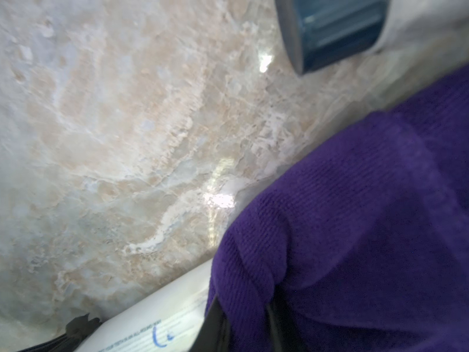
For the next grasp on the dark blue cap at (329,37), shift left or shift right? Confirmed: right.
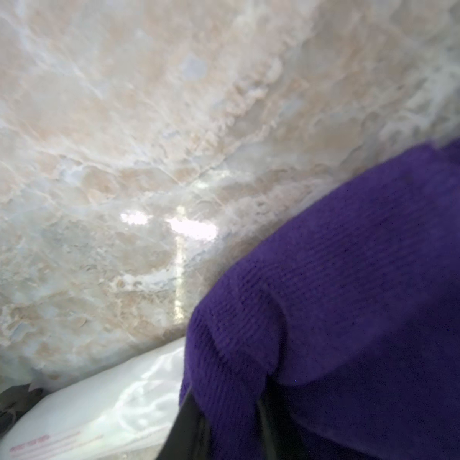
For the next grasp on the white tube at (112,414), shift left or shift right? Confirmed: left.
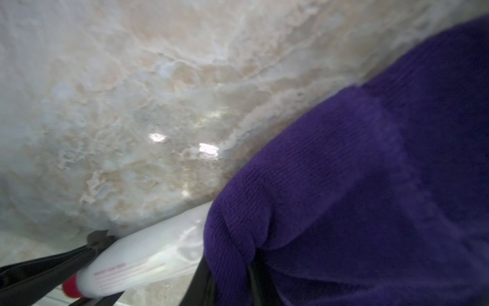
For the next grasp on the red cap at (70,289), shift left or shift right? Confirmed: left.
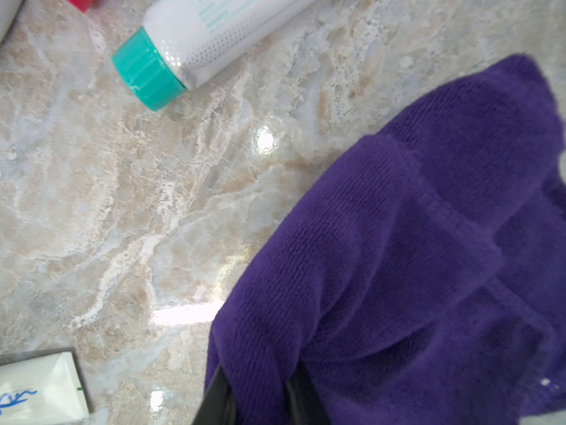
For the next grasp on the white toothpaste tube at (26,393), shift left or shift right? Confirmed: left.
